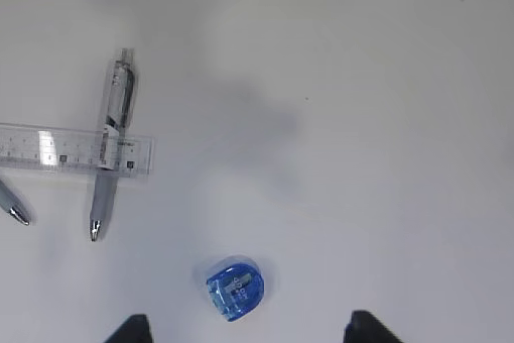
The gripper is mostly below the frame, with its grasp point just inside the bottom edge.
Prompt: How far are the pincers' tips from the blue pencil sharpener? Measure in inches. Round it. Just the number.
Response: 10

